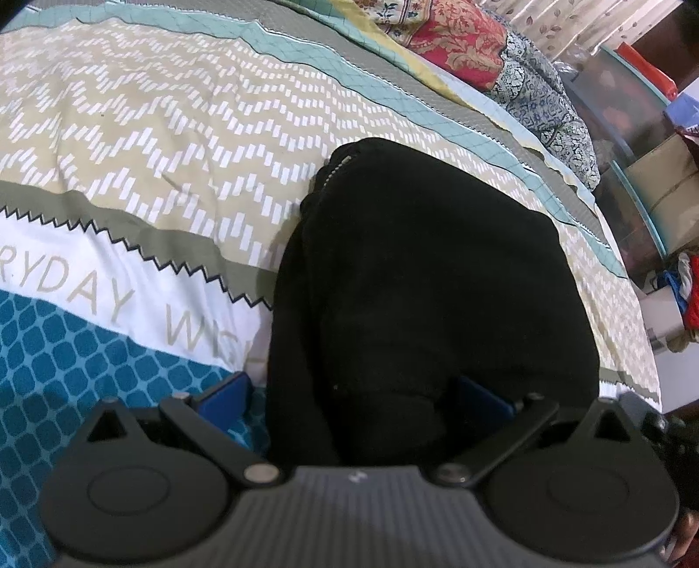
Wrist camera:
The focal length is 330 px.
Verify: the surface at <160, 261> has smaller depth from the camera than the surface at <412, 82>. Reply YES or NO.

YES

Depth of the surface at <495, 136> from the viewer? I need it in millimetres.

approx. 460 mm

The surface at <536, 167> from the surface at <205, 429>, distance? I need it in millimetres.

approx. 657 mm

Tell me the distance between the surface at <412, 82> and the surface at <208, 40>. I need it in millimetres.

approx. 309 mm

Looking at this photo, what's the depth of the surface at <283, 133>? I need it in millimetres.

approx. 213 mm

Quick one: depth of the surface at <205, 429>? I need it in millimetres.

approx. 72 mm

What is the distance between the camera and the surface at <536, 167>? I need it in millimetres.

approx. 521 mm

